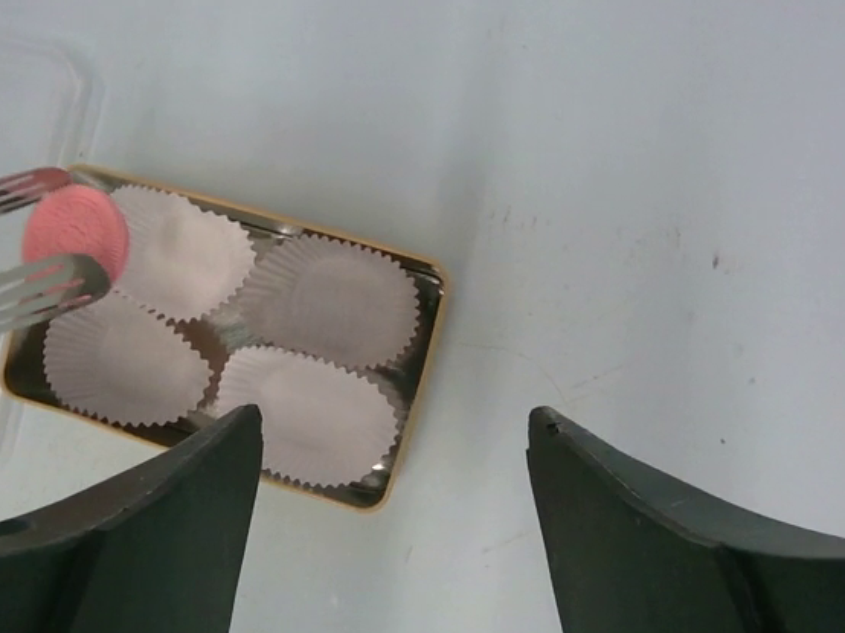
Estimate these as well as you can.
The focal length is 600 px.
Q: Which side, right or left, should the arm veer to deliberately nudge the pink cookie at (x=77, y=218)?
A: left
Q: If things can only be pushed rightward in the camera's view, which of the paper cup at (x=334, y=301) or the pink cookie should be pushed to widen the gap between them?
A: the paper cup
